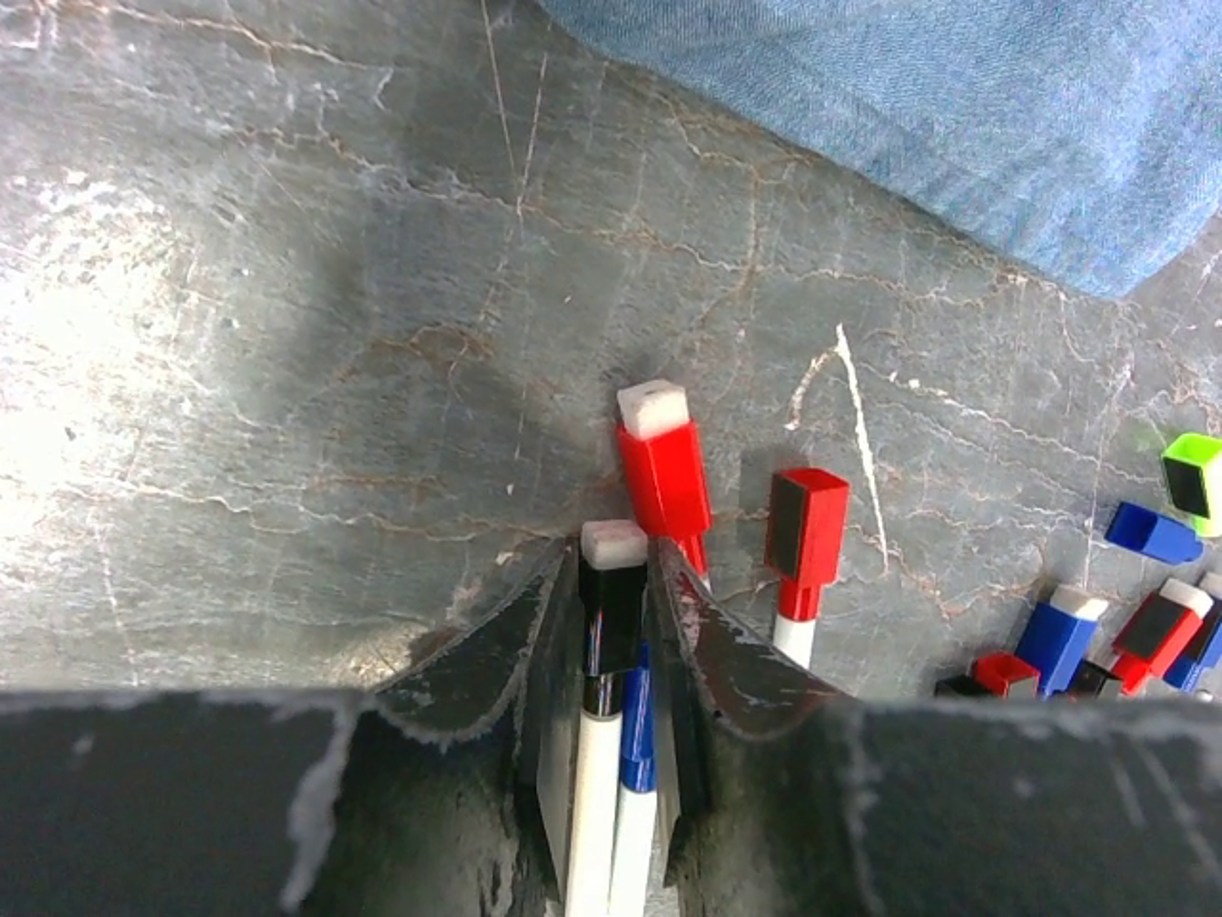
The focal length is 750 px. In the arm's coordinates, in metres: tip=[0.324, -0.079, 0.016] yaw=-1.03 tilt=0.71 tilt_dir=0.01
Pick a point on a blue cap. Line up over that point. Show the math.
Blue cap: pixel (638, 774)
Where the gripper would land: (611, 553)
Offset right in the picture ≈ 0.006 m
Offset up in the picture ≈ -0.052 m
Picture right, in the arm's axes = (cos(yaw), sin(yaw)) = (cos(-1.03), sin(-1.03)) = (0.515, -0.857)
Picture up, in the arm's axes = (-sin(yaw), cos(yaw)) = (0.857, 0.515)
Move = offset right · picture right + offset up · picture up = 0.006 · (0.515, -0.857) + (-0.052) · (0.857, 0.515) = (-0.041, -0.032) m
Target = tip + move = (0.324, -0.079) + (-0.041, -0.032) = (0.283, -0.111) m
Length of the move = √((-0.041)² + (-0.032)²) = 0.052 m
Already lined up (within 0.02 m)? 0.052 ≥ 0.02, so no
